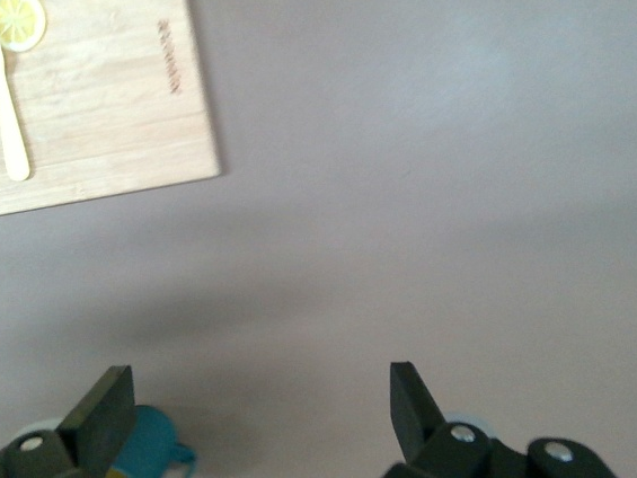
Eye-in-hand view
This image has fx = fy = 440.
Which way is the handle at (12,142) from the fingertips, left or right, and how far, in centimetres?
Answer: Left 26.1 cm.
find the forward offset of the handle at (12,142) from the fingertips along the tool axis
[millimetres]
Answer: 276 mm.
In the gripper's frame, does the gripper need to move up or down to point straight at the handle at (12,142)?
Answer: Up.
